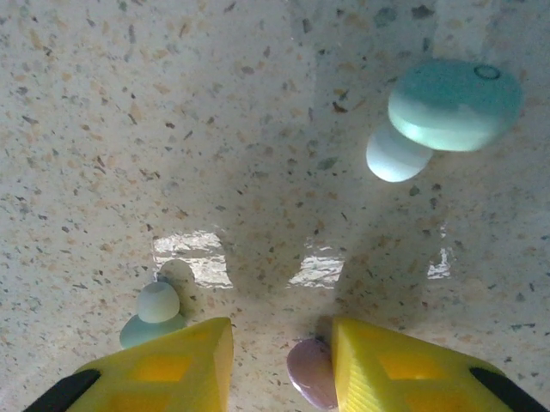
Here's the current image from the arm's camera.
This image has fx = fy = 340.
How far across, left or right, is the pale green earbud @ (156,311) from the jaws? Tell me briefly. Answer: 36 millimeters to the left, more or less.
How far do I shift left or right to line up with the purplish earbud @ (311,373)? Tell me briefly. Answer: Approximately 8 millimeters to the right.
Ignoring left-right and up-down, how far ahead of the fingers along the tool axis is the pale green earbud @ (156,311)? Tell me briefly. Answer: Approximately 5 millimeters.
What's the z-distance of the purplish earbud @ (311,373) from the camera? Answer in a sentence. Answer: I'd say 91 millimeters.
